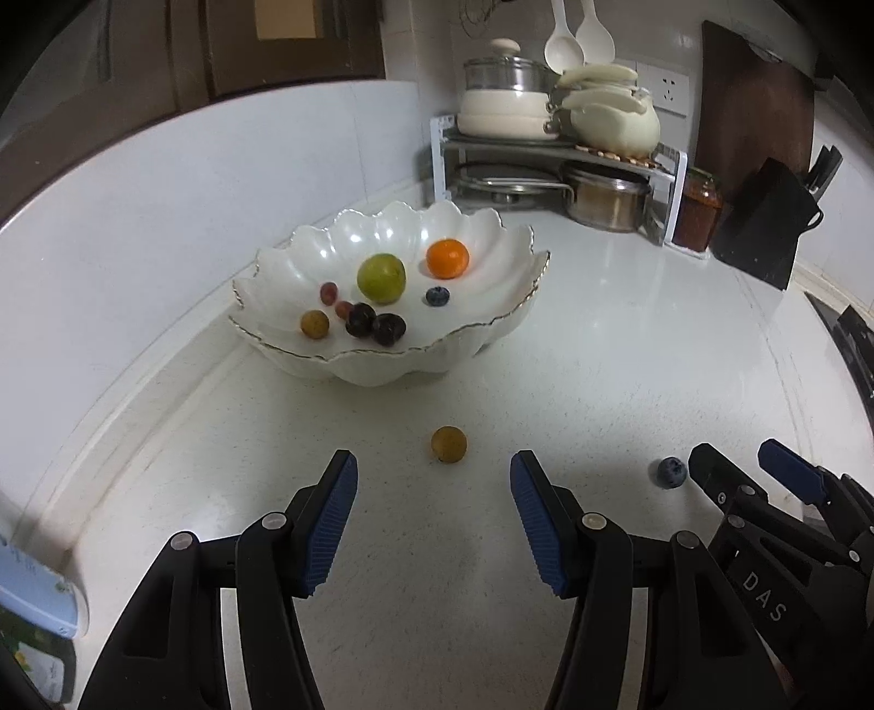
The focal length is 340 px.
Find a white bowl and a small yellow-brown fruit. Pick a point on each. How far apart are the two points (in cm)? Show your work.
White bowl: at (491, 327), depth ≈ 20.8 cm
Small yellow-brown fruit: at (449, 444), depth ≈ 20.0 cm
Difference across the image ≈ 7.7 cm
Depth difference = 20.8 - 20.0 = 0.8 cm
Straight-line distance = √(difference across the image² + depth difference²) = √(7.7² + 0.8²) = 7.7 cm
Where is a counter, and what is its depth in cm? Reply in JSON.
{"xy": [601, 338], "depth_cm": 28.0}
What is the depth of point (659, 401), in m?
0.225
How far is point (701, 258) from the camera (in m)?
0.406
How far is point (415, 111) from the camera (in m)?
0.456
